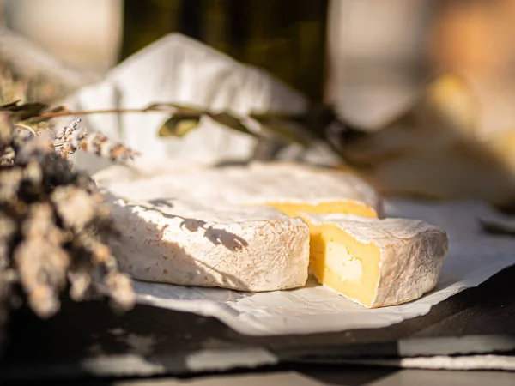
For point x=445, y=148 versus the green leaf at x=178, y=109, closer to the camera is the green leaf at x=178, y=109.
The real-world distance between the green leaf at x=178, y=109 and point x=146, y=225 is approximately 9.2 cm.
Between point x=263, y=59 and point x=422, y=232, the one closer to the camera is point x=422, y=232.
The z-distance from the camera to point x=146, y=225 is 34.3 cm.
